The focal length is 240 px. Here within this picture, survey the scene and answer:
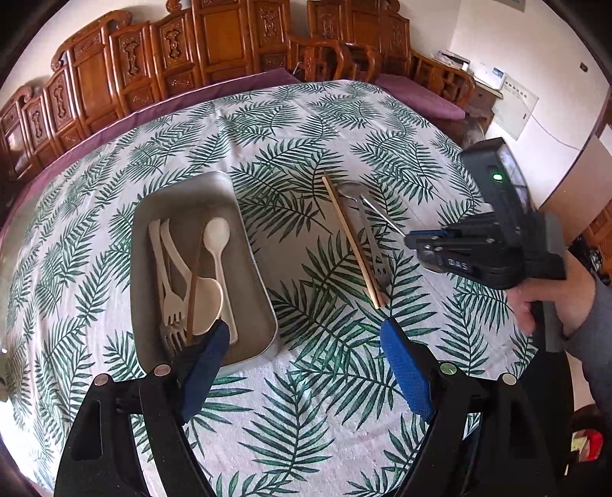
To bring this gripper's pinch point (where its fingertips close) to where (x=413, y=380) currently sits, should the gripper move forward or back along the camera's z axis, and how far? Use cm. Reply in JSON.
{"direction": "back", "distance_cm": 6.0}

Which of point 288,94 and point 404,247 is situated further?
point 288,94

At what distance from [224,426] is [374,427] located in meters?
0.14

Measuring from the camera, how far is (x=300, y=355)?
202 mm

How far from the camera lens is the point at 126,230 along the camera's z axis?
0.26 meters

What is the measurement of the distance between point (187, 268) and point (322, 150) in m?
0.28

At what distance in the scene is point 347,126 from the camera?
409mm

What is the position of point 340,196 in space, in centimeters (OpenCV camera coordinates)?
(4.6, -8.6, 30.5)

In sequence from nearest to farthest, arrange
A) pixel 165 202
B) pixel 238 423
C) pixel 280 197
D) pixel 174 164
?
pixel 238 423 < pixel 165 202 < pixel 280 197 < pixel 174 164

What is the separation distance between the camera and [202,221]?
26.8cm

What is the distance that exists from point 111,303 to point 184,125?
402mm

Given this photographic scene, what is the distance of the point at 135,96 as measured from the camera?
28.10 inches

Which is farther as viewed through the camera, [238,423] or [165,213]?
[165,213]

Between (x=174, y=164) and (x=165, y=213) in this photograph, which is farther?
(x=174, y=164)

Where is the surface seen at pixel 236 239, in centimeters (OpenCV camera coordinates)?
(-7.8, -2.4, 26.0)

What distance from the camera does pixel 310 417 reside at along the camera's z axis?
17.3 centimetres

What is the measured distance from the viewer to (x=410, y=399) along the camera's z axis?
0.223 feet

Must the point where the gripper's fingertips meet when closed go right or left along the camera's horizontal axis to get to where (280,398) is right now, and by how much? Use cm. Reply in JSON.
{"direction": "left", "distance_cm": 2.2}

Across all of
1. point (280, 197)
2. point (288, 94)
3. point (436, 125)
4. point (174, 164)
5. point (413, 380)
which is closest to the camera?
point (413, 380)

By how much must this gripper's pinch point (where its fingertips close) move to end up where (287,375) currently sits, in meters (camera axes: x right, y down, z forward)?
(-0.016, 0.068, 0.062)

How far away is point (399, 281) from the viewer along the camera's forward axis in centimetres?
24.4

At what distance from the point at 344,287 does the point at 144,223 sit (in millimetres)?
241

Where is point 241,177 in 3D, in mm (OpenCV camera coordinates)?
(-92, -118, 314)

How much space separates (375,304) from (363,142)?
0.983 ft

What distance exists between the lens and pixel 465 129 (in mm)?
937

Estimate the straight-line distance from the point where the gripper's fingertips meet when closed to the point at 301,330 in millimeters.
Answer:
89

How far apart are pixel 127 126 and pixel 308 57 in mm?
829
